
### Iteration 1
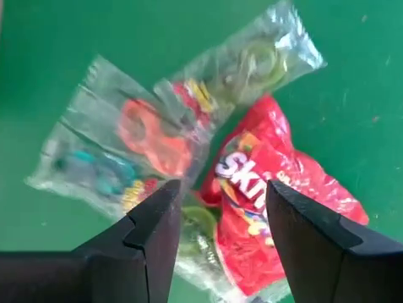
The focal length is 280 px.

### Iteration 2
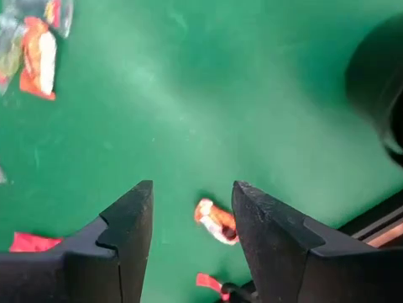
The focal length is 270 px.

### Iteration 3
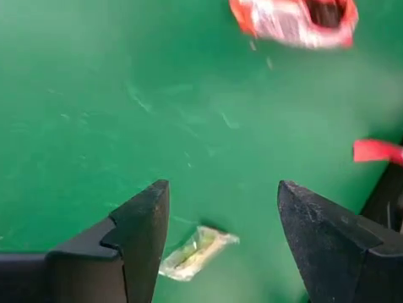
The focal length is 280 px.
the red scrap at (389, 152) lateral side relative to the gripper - Right
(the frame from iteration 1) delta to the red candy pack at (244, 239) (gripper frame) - Right by 0.7 centimeters, down by 2.7 centimeters, forward by 0.7 centimeters
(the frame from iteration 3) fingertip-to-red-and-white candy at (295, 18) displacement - Right by 3.5 centimeters, up by 6.9 centimeters, forward by 5.9 centimeters
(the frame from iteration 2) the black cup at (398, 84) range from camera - 16.7 centimeters
